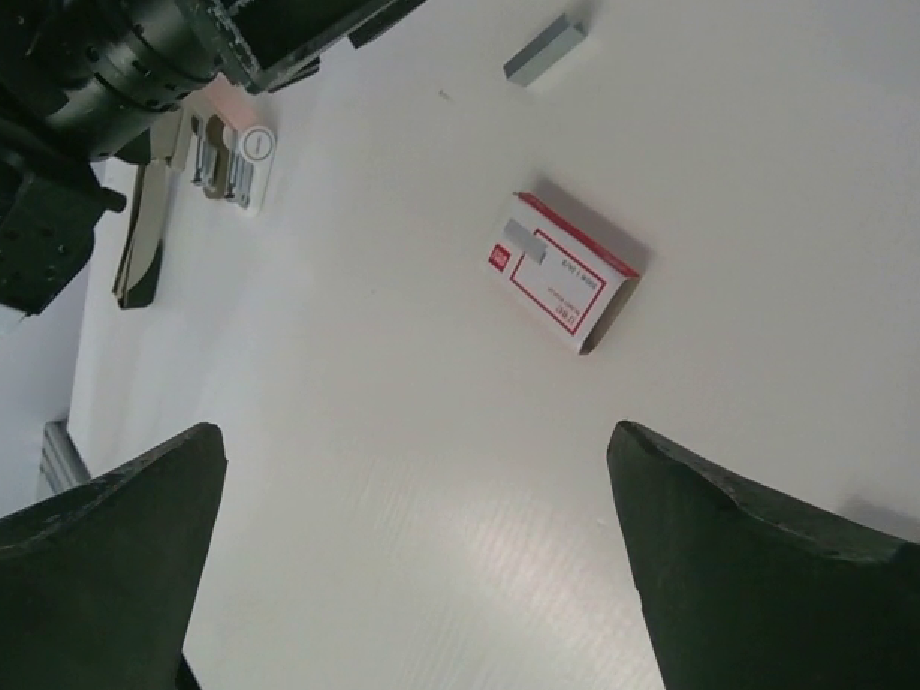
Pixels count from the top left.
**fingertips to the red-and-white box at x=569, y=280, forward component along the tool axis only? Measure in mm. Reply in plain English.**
The approach-axis offset between the TCP and the red-and-white box at x=569, y=280 is 114 millimetres.

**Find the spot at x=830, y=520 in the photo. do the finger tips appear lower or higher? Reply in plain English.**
In the photo, the finger tips appear higher than the spot at x=830, y=520.

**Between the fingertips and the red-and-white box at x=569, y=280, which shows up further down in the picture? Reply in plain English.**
In the picture, the fingertips appear further down.

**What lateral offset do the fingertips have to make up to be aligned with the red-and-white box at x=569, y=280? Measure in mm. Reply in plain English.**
Taken left-right from the claw, the red-and-white box at x=569, y=280 is located 64 millimetres to the right.

